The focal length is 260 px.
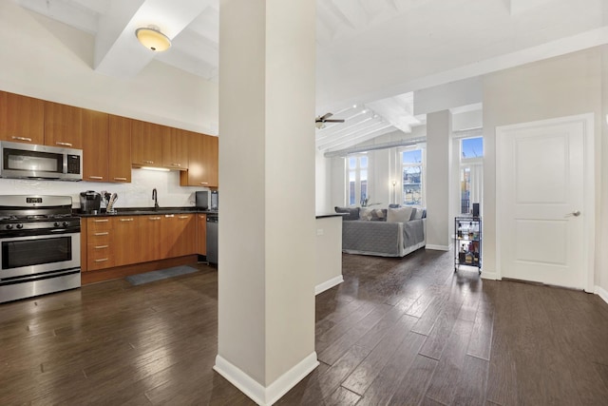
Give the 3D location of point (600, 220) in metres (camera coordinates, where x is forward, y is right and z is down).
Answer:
(3.11, 3.49, 0.20)

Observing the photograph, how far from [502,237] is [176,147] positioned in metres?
5.21

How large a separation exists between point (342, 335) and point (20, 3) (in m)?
5.31

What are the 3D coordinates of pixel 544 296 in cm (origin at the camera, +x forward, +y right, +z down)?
(306, 278, 107)

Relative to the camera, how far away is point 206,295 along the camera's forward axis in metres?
3.09

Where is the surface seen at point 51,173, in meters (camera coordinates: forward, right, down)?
(3.26, -3.11, -0.36)

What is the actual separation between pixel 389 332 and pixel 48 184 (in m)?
4.48

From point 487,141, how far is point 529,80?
0.86 m

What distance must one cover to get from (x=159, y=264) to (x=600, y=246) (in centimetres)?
590

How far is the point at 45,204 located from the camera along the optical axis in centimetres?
313

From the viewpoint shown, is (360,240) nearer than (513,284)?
No

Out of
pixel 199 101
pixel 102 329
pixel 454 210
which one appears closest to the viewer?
pixel 102 329

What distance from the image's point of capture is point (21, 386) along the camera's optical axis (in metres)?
1.55

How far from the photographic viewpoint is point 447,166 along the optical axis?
19.8ft

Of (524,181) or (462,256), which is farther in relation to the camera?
(462,256)

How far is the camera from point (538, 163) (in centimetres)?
346

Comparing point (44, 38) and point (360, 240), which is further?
point (360, 240)

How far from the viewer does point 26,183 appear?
3.33m

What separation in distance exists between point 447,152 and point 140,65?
611cm

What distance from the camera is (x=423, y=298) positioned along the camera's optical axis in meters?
3.00

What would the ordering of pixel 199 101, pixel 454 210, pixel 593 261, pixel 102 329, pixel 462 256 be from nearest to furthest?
pixel 102 329 < pixel 593 261 < pixel 462 256 < pixel 199 101 < pixel 454 210

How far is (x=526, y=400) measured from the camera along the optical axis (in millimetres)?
1441

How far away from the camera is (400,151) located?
10.5 meters
